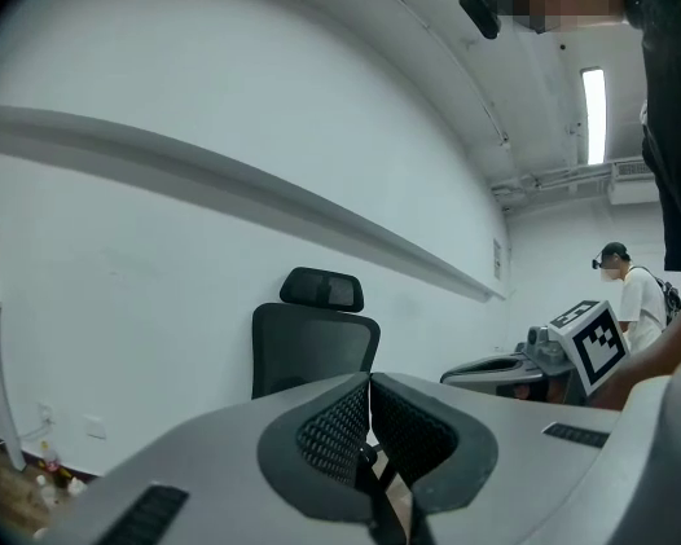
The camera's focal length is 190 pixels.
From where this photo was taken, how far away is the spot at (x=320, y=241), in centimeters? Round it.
93
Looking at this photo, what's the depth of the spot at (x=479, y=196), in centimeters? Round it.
189
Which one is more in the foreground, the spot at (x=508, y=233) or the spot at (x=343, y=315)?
spot at (x=343, y=315)
